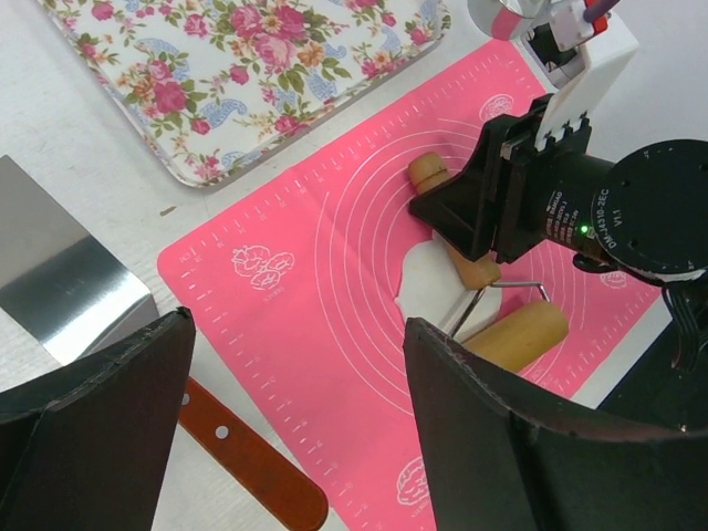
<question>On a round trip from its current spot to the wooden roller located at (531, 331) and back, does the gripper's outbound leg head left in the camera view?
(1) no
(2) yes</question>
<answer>(1)</answer>
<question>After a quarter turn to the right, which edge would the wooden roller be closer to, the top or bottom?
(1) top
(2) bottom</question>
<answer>(2)</answer>
